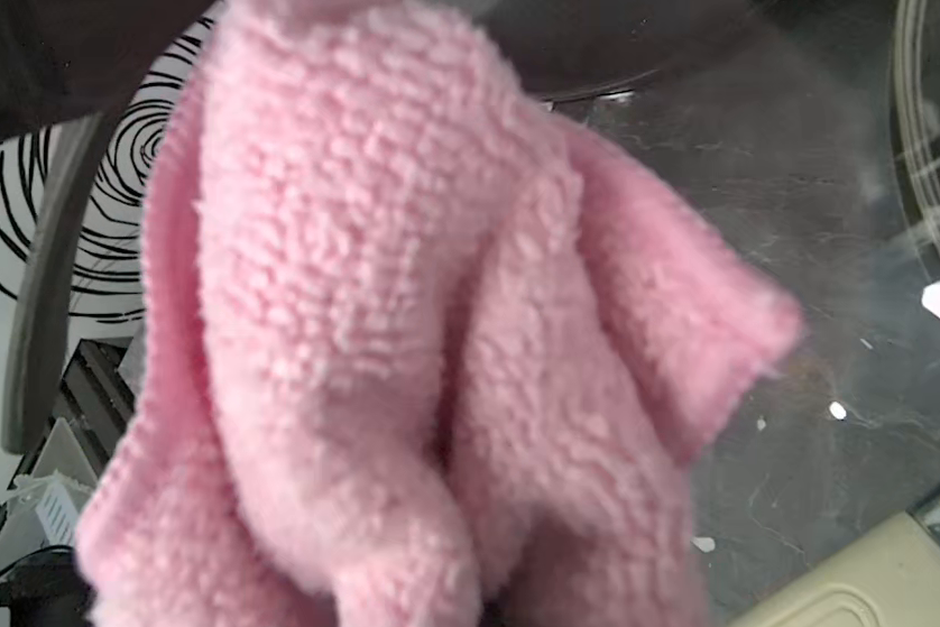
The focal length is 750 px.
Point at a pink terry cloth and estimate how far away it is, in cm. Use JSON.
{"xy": [464, 337], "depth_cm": 8.2}
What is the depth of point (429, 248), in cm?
7.7
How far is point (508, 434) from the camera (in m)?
0.08
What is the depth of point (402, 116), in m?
0.08
